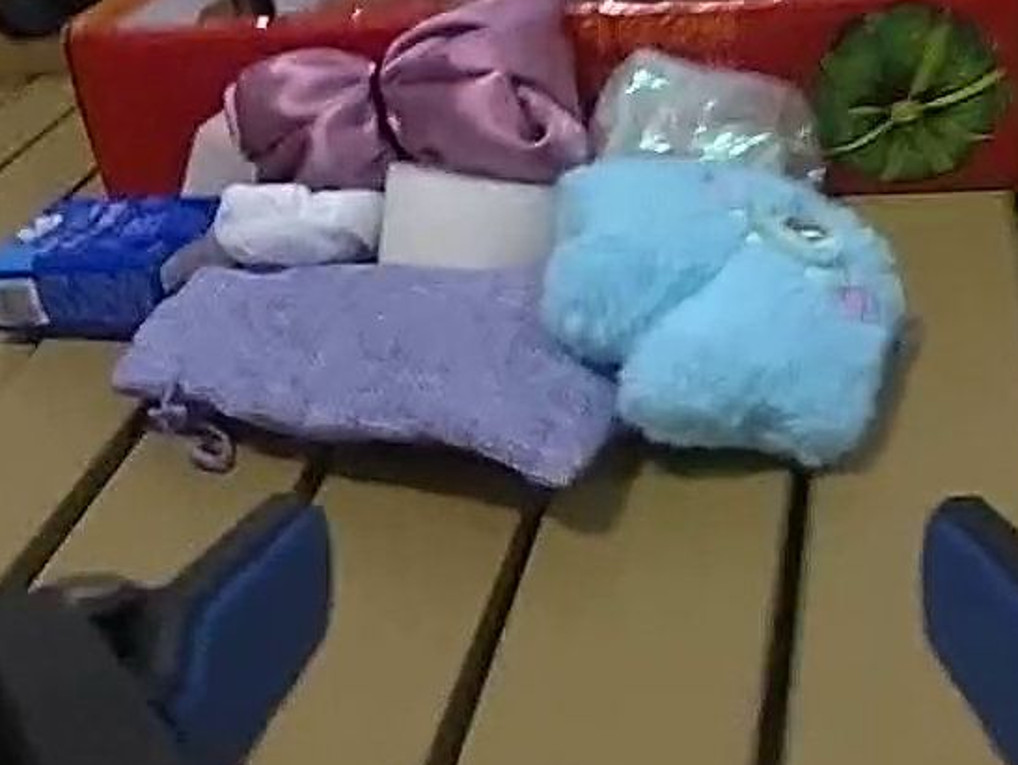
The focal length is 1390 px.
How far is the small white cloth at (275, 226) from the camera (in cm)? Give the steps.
Actual size ≈ 4.7 cm
Endpoints: (210, 228), (380, 224)
Apparent size = √((380 − 210)² + (228 − 224)²) = 170 px
Distance from the camera = focal length × actual size / apparent size = 1390 × 4.7 / 170 = 38.4 cm
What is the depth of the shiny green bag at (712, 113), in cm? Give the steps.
Actual size ≈ 5.8 cm
Endpoints: (596, 102), (812, 123)
Apparent size = √((812 − 596)² + (123 − 102)²) = 217 px
Distance from the camera = focal length × actual size / apparent size = 1390 × 5.8 / 217 = 37.2 cm
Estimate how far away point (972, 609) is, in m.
0.114
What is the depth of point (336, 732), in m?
0.242
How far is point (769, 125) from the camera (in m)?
0.360
